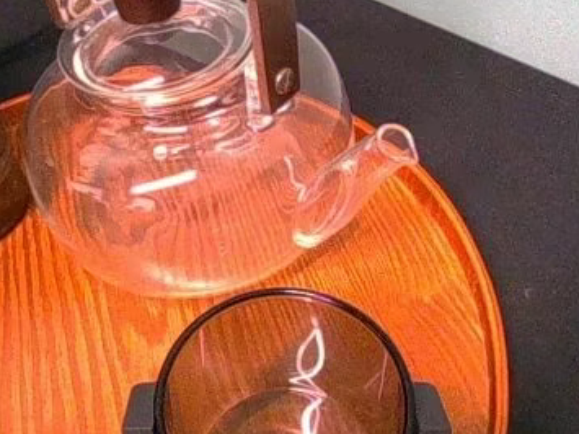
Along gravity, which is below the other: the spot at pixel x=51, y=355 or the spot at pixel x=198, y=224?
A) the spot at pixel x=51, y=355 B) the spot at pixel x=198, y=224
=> A
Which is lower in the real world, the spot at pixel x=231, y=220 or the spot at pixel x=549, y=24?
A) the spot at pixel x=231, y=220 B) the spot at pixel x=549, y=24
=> B
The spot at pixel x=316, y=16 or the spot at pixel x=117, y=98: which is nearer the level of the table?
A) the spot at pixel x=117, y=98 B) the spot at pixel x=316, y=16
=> B
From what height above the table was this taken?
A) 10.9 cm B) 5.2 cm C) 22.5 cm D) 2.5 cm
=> C
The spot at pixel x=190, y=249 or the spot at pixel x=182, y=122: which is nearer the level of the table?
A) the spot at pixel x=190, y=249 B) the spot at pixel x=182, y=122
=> A
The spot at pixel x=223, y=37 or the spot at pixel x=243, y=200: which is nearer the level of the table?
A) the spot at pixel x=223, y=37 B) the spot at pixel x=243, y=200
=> B
